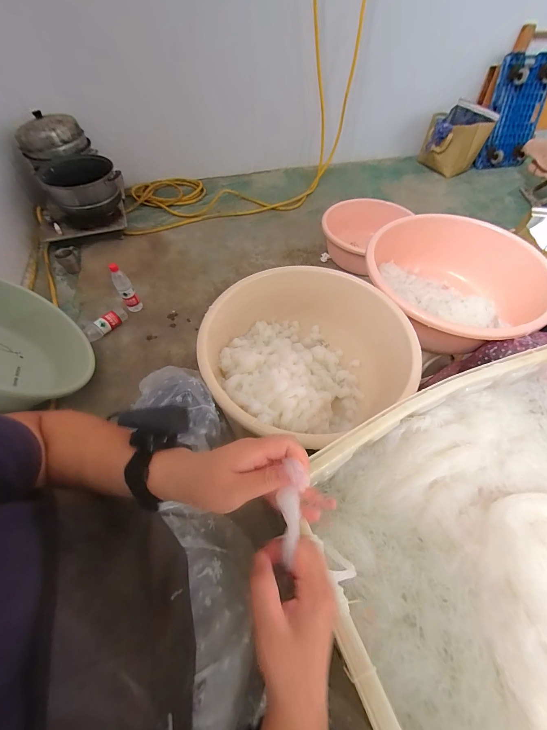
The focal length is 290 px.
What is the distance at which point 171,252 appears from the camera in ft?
4.859

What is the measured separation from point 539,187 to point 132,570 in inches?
102.40

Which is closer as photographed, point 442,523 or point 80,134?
point 442,523

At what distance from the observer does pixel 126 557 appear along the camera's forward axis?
25.2 centimetres

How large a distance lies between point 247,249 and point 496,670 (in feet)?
4.956

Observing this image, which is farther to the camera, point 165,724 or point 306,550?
point 306,550

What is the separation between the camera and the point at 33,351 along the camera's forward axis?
3.232 feet

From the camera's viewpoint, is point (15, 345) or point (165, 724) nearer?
point (165, 724)

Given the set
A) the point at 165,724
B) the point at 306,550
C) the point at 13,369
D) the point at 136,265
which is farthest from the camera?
the point at 136,265

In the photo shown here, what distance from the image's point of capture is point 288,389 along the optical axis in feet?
1.747

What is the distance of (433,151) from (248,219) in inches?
51.04

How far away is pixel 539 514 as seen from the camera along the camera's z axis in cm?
43.8

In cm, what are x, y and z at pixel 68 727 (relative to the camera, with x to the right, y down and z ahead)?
(-11.0, 19.4, 15.6)

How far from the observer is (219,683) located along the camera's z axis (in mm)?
324

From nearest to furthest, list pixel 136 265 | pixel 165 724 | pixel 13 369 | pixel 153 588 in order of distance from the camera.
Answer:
1. pixel 165 724
2. pixel 153 588
3. pixel 13 369
4. pixel 136 265

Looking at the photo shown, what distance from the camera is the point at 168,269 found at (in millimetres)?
1428

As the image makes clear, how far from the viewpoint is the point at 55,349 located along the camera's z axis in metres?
1.023

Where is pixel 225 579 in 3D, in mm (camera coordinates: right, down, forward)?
(-70, 311, 422)

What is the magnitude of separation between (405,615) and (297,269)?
682 millimetres

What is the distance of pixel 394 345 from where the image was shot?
786 mm

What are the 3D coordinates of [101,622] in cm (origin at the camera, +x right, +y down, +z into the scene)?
(-11.8, 17.6, 19.8)

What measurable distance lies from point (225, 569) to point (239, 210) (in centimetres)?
172.5

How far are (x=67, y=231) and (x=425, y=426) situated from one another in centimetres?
167.1
